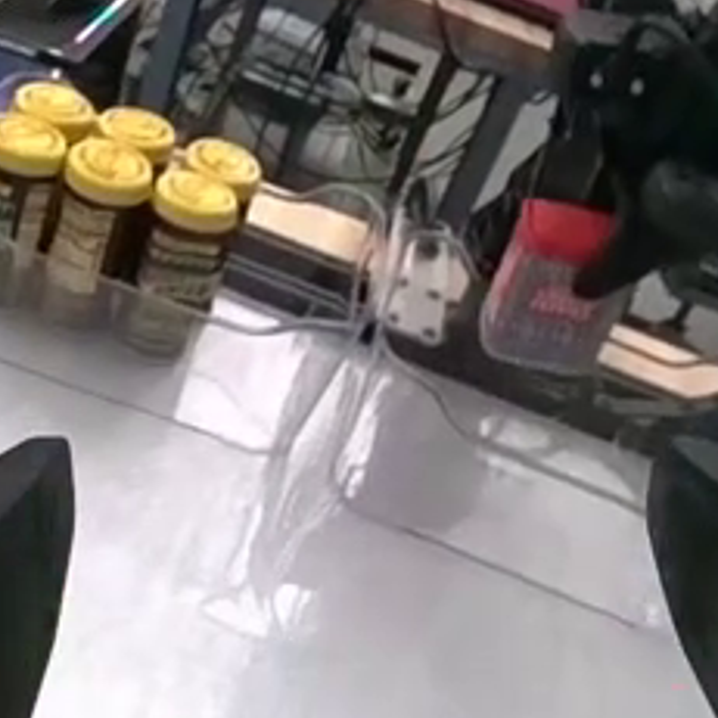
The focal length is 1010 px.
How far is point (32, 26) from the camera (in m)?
1.832
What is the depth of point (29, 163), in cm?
55.4
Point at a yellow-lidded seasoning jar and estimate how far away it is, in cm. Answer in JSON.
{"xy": [104, 194], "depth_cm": 55.8}
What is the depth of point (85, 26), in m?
1.907
